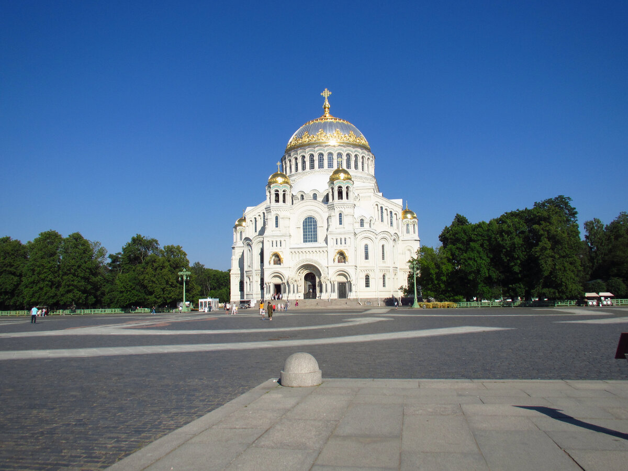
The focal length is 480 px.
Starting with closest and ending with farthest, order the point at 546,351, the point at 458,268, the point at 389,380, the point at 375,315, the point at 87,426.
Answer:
1. the point at 87,426
2. the point at 389,380
3. the point at 546,351
4. the point at 375,315
5. the point at 458,268

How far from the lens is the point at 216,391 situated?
8703 millimetres

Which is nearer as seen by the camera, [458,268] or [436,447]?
[436,447]

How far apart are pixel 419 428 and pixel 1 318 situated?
181 feet

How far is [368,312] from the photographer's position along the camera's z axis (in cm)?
3922

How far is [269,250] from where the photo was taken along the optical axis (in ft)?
205

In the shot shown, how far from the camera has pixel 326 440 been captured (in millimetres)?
5508

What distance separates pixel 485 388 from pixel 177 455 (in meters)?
5.35

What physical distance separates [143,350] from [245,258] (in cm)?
5184

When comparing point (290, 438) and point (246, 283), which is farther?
point (246, 283)

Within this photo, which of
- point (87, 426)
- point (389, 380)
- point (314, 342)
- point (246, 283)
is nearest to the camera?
point (87, 426)

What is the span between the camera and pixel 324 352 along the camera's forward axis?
555 inches

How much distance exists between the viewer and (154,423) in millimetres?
6641

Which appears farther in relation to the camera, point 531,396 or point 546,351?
point 546,351

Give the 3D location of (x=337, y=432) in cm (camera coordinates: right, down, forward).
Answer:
(28, 237, 578)

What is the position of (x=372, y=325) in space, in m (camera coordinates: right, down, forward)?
(3.04, 4.68, 24.98)

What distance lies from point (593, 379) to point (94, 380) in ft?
32.9

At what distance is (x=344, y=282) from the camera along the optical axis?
60.4 metres

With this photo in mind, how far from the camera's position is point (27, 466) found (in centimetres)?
516

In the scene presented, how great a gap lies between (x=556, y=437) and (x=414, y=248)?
7264 cm

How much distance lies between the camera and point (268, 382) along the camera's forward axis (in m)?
8.91

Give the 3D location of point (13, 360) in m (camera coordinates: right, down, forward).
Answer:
(-8.42, 3.52, 13.46)

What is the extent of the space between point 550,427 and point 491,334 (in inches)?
533
